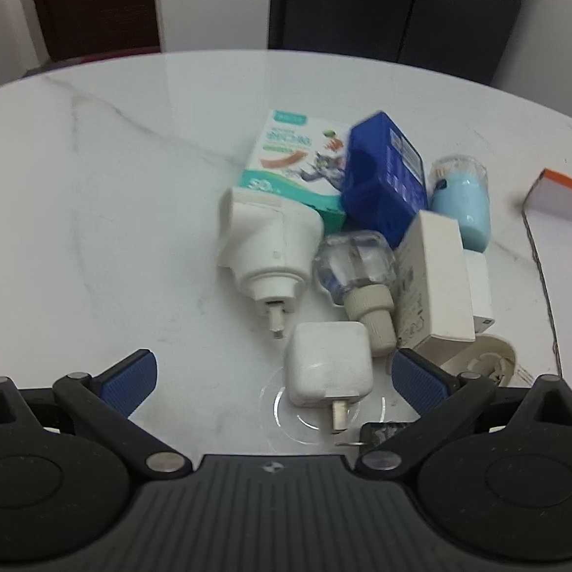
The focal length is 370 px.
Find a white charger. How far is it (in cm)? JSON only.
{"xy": [327, 355], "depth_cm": 17.9}
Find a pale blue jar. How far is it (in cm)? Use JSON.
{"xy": [461, 196], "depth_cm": 22.8}
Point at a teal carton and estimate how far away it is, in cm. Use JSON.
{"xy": [297, 159], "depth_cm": 24.8}
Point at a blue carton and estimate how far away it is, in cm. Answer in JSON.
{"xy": [384, 192], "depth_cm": 21.2}
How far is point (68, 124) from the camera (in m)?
0.31
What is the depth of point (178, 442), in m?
0.17
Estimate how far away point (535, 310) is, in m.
0.23
